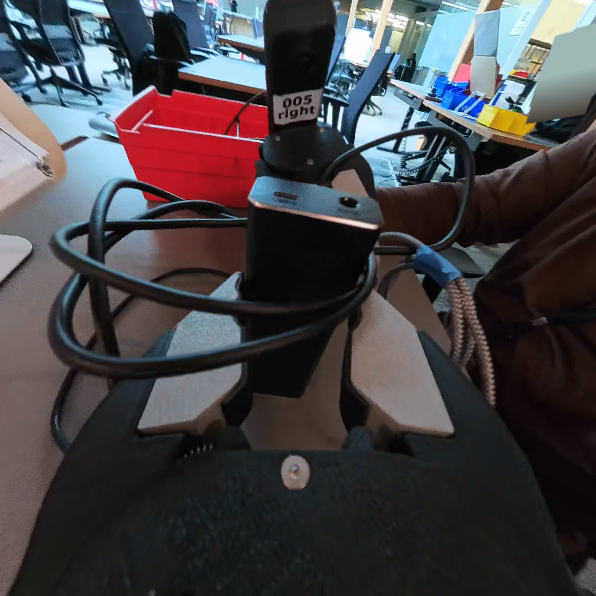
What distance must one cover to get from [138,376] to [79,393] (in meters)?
0.185

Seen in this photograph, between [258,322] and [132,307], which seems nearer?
[258,322]

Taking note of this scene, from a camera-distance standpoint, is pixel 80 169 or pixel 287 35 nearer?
pixel 287 35

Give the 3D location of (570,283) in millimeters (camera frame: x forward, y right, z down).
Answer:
(302, 328, -17)

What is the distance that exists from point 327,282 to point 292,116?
179 mm

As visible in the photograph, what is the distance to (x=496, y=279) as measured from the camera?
397 millimetres

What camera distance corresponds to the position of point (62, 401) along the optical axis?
17.7 centimetres

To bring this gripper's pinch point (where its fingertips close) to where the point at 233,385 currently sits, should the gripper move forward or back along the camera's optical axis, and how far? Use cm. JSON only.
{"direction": "back", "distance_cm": 8.1}

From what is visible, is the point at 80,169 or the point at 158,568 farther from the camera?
the point at 80,169

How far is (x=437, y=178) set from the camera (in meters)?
3.126

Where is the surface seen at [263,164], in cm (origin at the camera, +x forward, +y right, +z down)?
(21.3, -3.0, -11.4)

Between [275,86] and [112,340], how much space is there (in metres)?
0.199

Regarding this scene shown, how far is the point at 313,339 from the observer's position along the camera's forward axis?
0.129m

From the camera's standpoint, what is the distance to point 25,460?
15.4 centimetres

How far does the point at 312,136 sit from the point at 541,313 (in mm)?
356

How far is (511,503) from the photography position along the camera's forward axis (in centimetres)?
4.9

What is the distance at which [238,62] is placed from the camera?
1.960 m

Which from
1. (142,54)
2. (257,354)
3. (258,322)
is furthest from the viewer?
(142,54)

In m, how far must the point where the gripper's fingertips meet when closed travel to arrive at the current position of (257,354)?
0.088

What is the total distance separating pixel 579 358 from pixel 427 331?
0.173 meters

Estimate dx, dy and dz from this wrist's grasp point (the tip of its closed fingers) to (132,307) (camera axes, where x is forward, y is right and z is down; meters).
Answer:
(0.090, -0.160, 0.024)

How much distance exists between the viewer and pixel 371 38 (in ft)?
16.237

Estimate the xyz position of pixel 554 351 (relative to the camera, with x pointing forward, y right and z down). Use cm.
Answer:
(29.8, 30.6, 6.4)

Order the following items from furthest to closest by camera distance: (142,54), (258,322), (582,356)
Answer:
(142,54)
(582,356)
(258,322)

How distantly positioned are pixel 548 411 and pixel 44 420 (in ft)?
1.576

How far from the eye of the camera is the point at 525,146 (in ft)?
5.051

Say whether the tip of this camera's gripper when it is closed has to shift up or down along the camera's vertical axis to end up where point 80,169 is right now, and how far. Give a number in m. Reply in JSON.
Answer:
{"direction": "up", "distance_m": 0.193}
